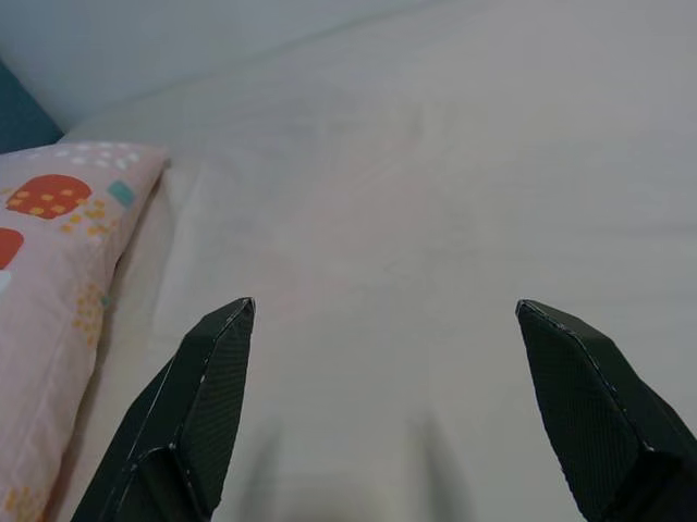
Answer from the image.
Estimate how far from the lens the spot at pixel column 22, row 377 is. (in millimeters) A rough figure will do.
268 millimeters
Determine whether the spot at pixel column 443, row 331 or the spot at pixel column 437, row 506 is closer to the camera.
the spot at pixel column 437, row 506
What distance is the spot at pixel column 20, row 275 from the camera at (millimeters)? A rough figure will do.
314 millimeters
distance camera the spot at pixel column 644, row 493
(in millimeters) A rough figure will do.
68 millimeters
Estimate the distance that separates the spot at pixel column 22, row 377 and the spot at pixel column 20, row 275. (in millimeters) A rough figure will do.
83 millimeters
